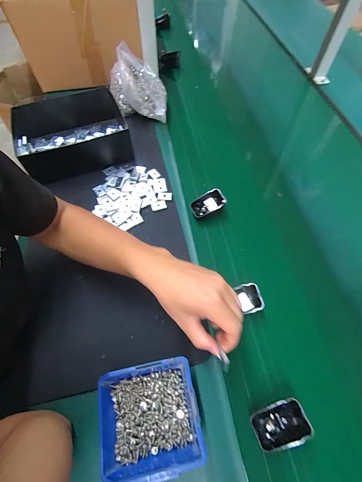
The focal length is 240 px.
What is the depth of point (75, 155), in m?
0.535
